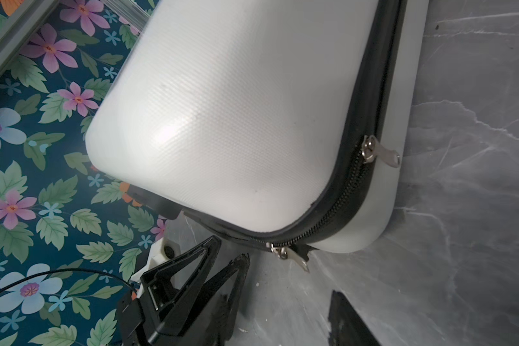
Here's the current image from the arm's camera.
**The luggage: does the gripper go up or down in its camera picture to point straight at it?
[A] up
[B] down**
A

**In the left-right direction, how far is the luggage from the fingers? No need to be exact.**
8 mm to the left

**Forward gap along the gripper's axis between gripper tips and the luggage? No need to be exact.**
16 mm

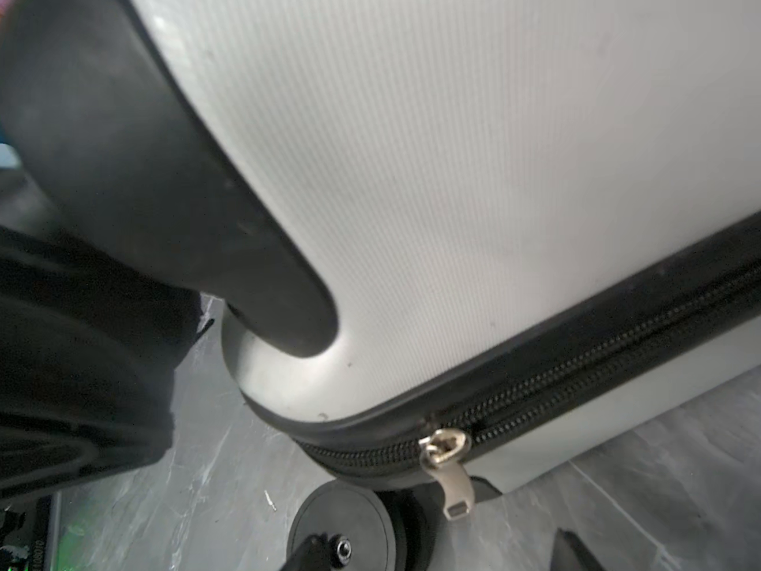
**The black zipper: does the gripper go up or down in its camera picture to point straight at it?
[A] down
[B] up**
B

**In the left-right direction, how far is the luggage seen at (x=513, y=212) from the fingers? No need to be exact.**
17 mm to the right

**Forward gap along the gripper's axis between gripper tips and the black zipper?
[A] 54 mm
[B] 18 mm
[C] 31 mm
[D] 93 mm**
C

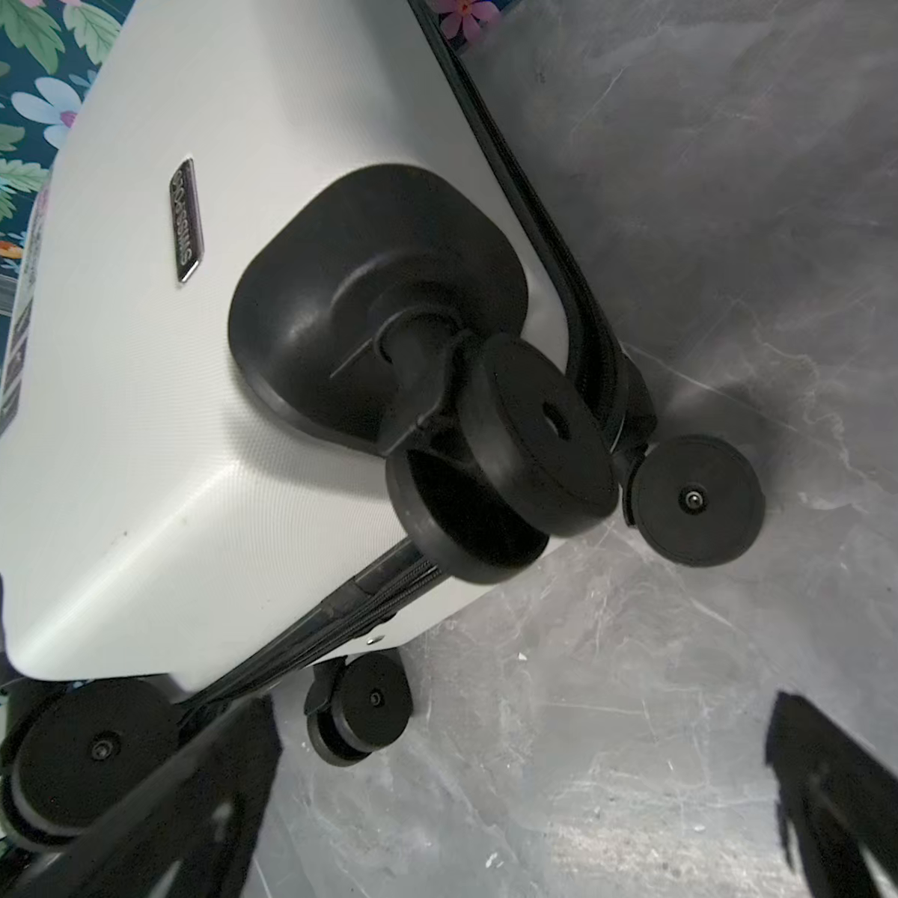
**In the left-right direction, how far is the black caster wheel seen at (x=697, y=497) from the fingers?
[A] 86 mm to the right
[B] 86 mm to the left**
A

**Forward gap along the gripper's axis between gripper tips and the black caster wheel seen at (x=697, y=497)?
[A] 263 mm
[B] 135 mm
[C] 516 mm**
B

